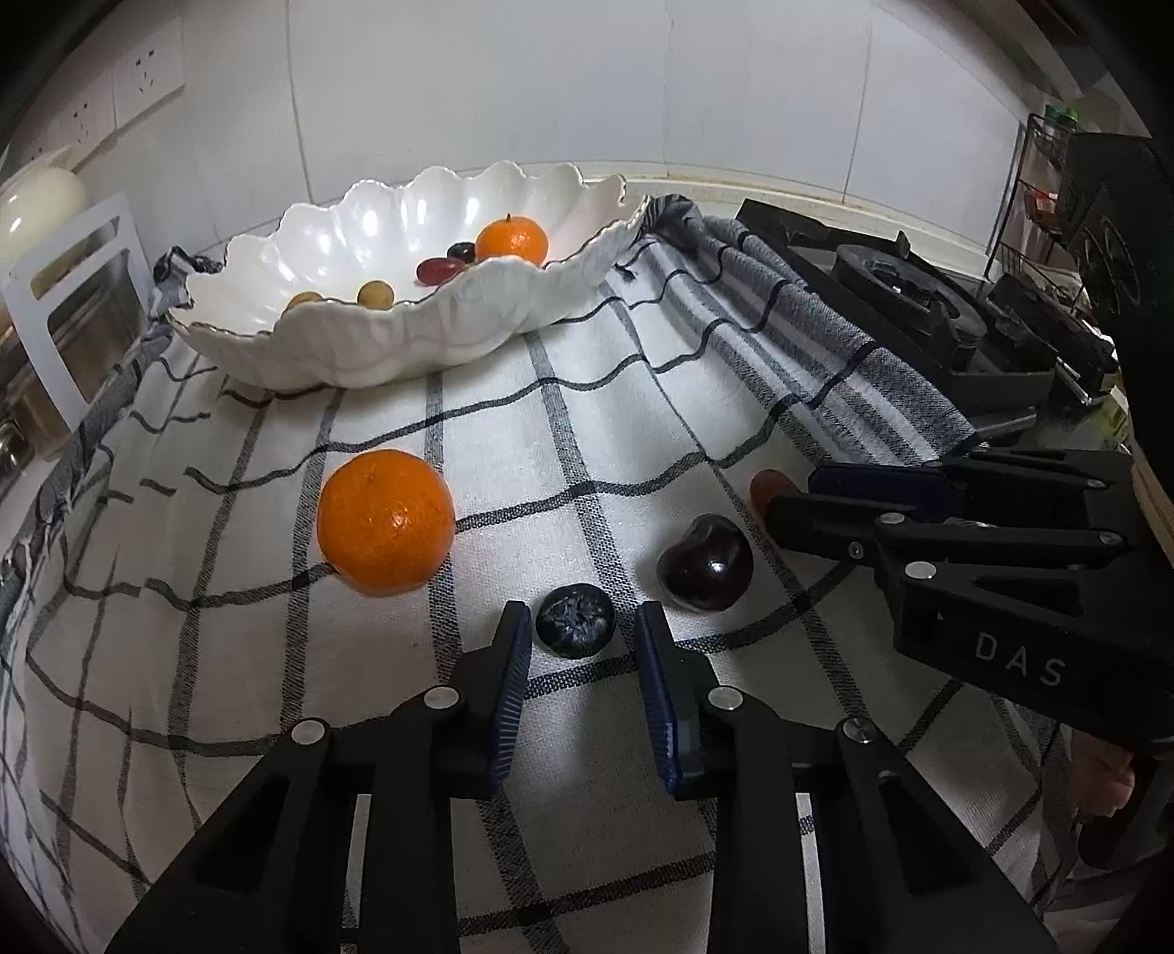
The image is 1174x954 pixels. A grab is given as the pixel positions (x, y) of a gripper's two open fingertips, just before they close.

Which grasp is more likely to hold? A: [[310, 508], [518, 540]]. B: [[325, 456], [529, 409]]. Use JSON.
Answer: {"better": "A", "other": "misses"}

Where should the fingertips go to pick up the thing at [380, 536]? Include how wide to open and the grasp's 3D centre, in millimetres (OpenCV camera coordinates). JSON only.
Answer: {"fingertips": [[310, 591], [484, 490]], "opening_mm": 68, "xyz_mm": [-60, 13, 137]}

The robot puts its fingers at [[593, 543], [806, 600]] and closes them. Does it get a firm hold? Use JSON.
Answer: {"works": false, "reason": "blocked"}

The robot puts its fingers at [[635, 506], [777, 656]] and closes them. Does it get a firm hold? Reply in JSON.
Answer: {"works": true}

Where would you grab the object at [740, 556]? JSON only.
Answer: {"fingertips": [[660, 525], [753, 632]]}

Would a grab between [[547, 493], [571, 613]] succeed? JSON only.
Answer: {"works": false, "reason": "finger_hits_object"}

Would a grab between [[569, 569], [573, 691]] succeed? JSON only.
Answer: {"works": true}

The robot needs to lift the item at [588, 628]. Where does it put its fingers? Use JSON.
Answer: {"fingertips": [[507, 622], [643, 625]]}

